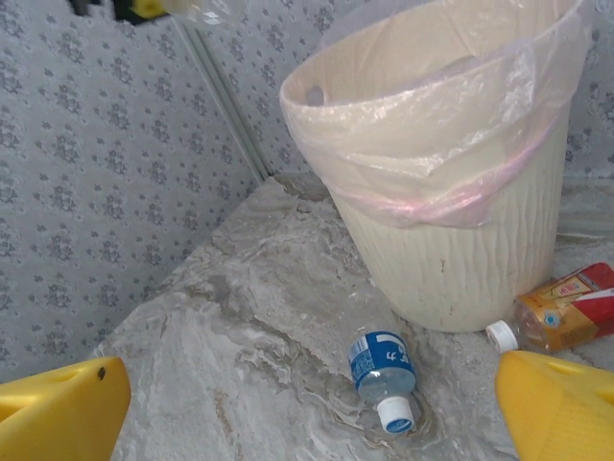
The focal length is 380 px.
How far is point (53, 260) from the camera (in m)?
0.65
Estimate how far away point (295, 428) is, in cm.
41.5
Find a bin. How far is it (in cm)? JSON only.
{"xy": [429, 115], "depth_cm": 24.8}
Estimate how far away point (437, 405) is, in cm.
37.8
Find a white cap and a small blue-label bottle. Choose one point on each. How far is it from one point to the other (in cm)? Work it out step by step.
White cap: pixel (395, 415), depth ≈ 34.3 cm
Small blue-label bottle: pixel (380, 364), depth ≈ 36.8 cm
Difference in the image plane ≈ 4.0 cm
Depth difference = 36.8 − 34.3 = 2.5 cm
Total distance = √(difference in the image plane² + depth difference²) = √(4.0² + 2.5²) = 4.7 cm
